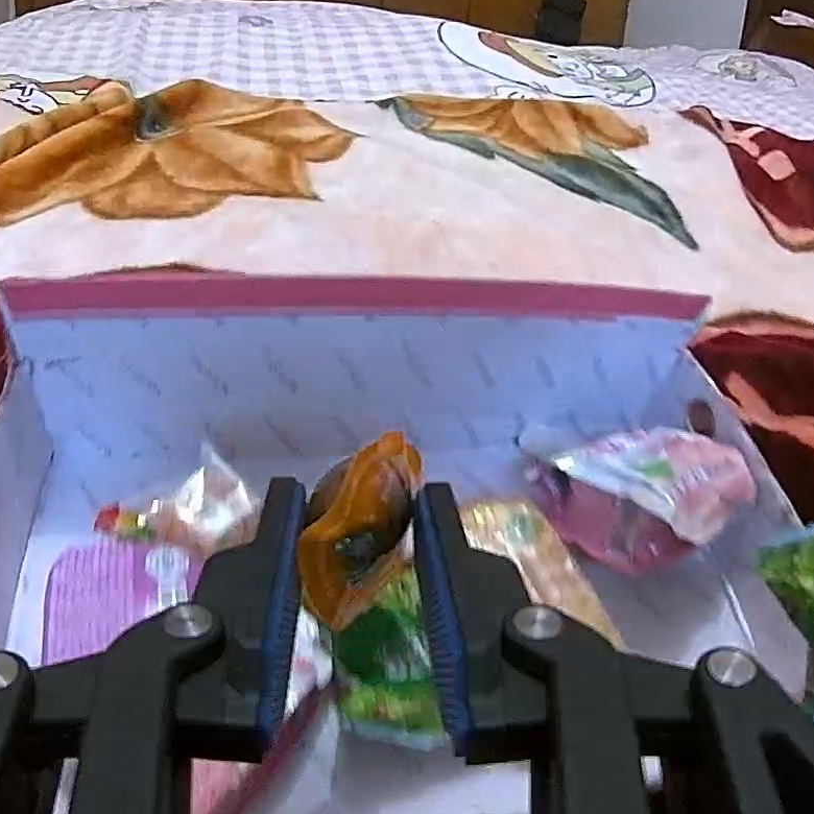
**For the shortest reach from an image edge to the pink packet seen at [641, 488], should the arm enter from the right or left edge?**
Right.

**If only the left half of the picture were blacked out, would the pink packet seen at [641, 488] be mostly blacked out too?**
No.

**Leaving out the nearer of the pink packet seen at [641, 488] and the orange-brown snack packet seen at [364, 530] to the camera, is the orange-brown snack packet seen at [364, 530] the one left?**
No.

